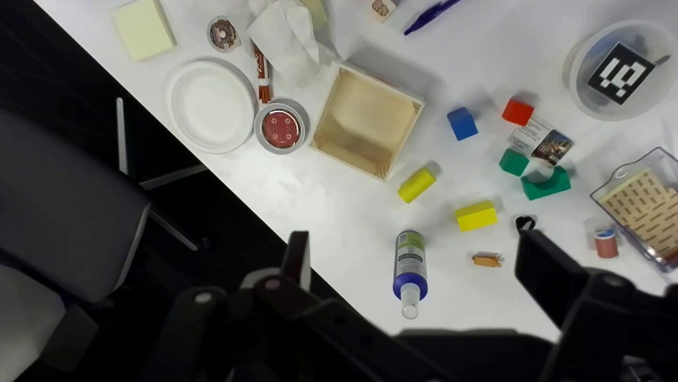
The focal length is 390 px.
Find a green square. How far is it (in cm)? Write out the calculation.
Position in the image: (514, 162)
Edges: (502, 156), (525, 168)
Size in pixels = √((525 − 502)² + (168 − 156)²) = 26 px
Physical size ≈ 3.7 cm
Depth = focal length × physical size ÷ size in pixels = 390 × 3.7 ÷ 26 = 55.5 cm
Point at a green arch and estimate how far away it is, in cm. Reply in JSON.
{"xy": [550, 188], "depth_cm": 58.1}
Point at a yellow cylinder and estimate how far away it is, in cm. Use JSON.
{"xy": [417, 184], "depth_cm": 62.0}
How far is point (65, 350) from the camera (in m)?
1.102
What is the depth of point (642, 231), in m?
0.575
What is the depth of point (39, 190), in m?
1.062
